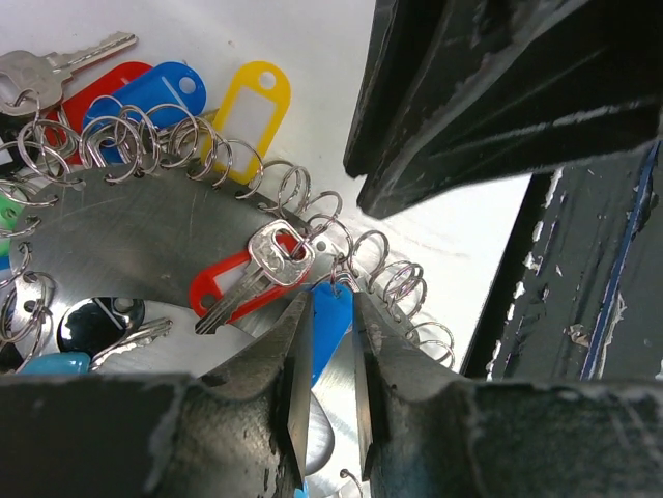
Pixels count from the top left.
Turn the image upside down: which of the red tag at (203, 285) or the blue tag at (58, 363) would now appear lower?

the red tag

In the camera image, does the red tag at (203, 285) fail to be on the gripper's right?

yes

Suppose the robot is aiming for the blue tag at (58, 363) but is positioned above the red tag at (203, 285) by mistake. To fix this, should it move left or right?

left

